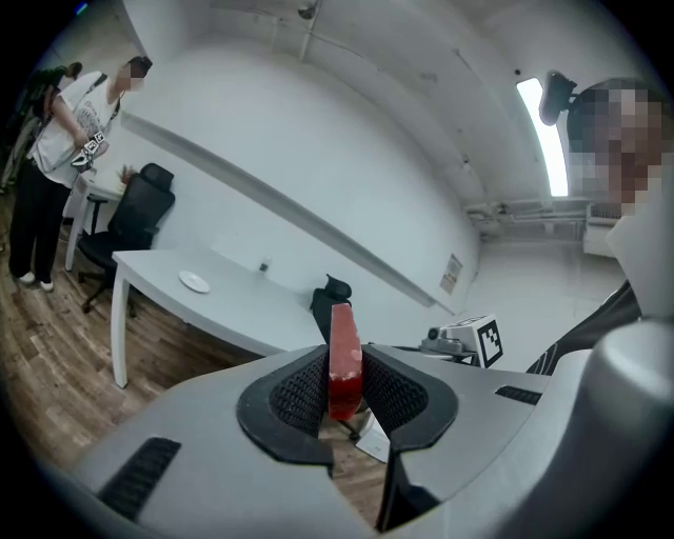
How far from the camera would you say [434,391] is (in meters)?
0.052

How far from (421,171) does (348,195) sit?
1.089 meters

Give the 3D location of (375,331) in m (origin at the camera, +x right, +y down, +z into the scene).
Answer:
(0.447, 0.752, 1.839)

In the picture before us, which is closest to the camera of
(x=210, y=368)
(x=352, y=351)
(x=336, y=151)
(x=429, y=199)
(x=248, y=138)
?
(x=352, y=351)

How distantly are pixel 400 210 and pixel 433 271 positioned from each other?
91.6 centimetres

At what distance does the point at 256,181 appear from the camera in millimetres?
1183

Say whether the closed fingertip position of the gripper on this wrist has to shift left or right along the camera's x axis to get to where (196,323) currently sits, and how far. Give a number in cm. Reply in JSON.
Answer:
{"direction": "left", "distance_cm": 47.1}

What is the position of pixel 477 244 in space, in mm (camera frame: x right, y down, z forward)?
(2442, -436, 2265)

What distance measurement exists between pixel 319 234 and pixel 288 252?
334 millimetres

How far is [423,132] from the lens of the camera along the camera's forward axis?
4.423 ft

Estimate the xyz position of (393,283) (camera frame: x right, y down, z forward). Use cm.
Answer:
(64.9, 17.0, 182.9)

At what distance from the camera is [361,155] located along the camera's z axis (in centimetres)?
134.5

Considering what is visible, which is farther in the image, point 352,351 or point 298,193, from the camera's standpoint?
point 298,193

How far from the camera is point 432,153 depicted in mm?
1542

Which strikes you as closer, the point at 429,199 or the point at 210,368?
the point at 210,368

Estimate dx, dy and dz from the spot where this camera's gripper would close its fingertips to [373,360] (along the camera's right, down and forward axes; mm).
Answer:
(14, 5, -18)

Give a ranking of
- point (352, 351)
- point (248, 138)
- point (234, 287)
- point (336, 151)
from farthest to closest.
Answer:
point (336, 151)
point (248, 138)
point (234, 287)
point (352, 351)

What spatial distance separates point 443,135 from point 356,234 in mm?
1539

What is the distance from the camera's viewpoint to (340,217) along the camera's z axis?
135.9 centimetres

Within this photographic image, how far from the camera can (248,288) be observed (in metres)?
0.852

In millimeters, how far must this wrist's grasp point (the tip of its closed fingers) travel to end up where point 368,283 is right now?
1629

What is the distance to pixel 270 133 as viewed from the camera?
3.415 ft

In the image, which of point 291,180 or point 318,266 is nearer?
point 291,180

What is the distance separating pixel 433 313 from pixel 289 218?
233.5cm

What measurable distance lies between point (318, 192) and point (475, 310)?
9.208 feet

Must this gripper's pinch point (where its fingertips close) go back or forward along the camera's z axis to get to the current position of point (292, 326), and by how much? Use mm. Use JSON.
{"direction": "forward", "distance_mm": 610}

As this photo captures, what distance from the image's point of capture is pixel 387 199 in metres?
1.500
